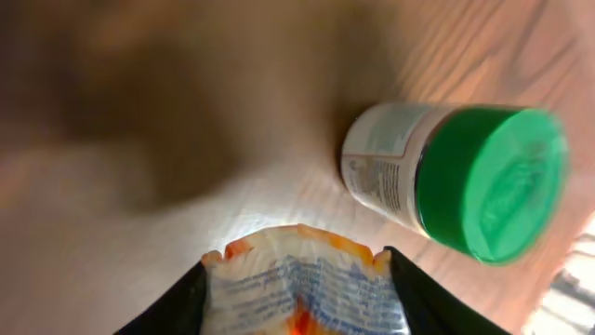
The camera sees the spot at pixel (x=130, y=145) at a depth of 137 mm.
The straight-line distance between the green-capped bottle near (x=456, y=181) and the spot at pixel (x=130, y=145) is 139 mm.
The depth of the green-capped bottle near (x=456, y=181) is 114 mm.
Measured in 3D, the distance from the spot at pixel (x=82, y=120) to the crinkled packet near (x=302, y=297) is 118 mm.
